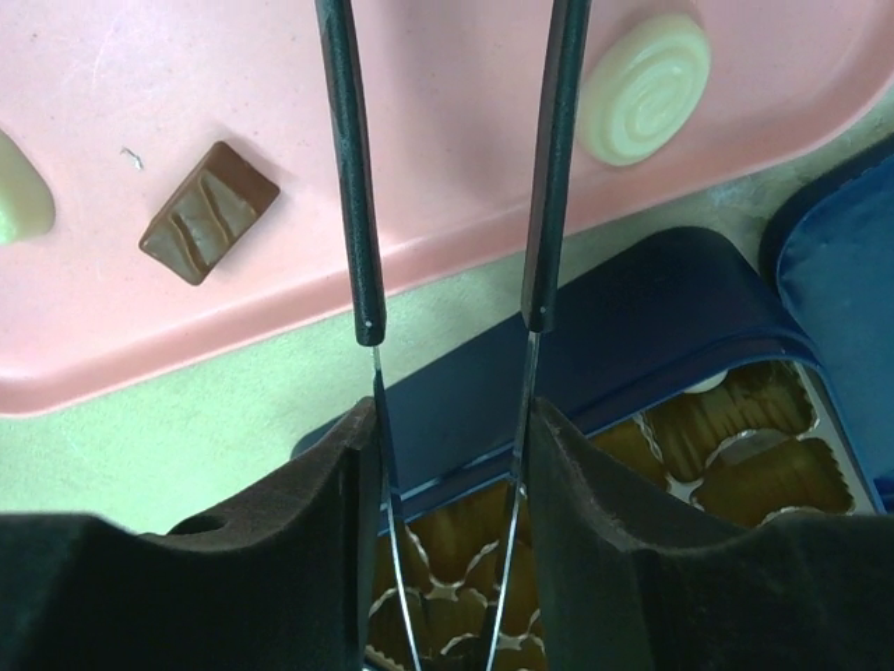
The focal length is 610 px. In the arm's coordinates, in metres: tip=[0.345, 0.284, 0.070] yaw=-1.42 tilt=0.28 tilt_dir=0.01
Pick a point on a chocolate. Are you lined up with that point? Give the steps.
Chocolate: pixel (225, 195)
Where the gripper would land: (449, 290)
Error right in the image ≈ -0.057 m
Error up in the image ≈ 0.041 m
Image right, in the arm's axes = (cos(yaw), sin(yaw)) = (cos(-1.42), sin(-1.42)) = (0.150, -0.989)
Image up, in the arm's axes = (-sin(yaw), cos(yaw)) = (0.989, 0.150)
Move = error right × image right + error up × image up = -0.057 × (0.150, -0.989) + 0.041 × (0.989, 0.150) = (0.032, 0.063) m
Goal = tip + move = (0.345, 0.284) + (0.032, 0.063) = (0.377, 0.347) m
Distance to move = √(0.032² + 0.063²) = 0.071 m
Lined up (within 0.02 m)? 0.071 ≥ 0.02, so no
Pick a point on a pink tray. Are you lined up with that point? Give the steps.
Pink tray: pixel (20, 327)
Where the gripper would land: (449, 290)
Error right in the image ≈ -0.139 m
Error up in the image ≈ -0.008 m
Image right, in the arm's axes = (cos(yaw), sin(yaw)) = (cos(-1.42), sin(-1.42)) = (0.150, -0.989)
Image up, in the arm's axes = (-sin(yaw), cos(yaw)) = (0.989, 0.150)
Move = error right × image right + error up × image up = -0.139 × (0.150, -0.989) + (-0.008) × (0.989, 0.150) = (-0.029, 0.136) m
Goal = tip + move = (0.345, 0.284) + (-0.029, 0.136) = (0.316, 0.420) m
Distance to move = √((-0.029)² + 0.136²) = 0.139 m
Lined up (within 0.02 m)? 0.139 ≥ 0.02, so no
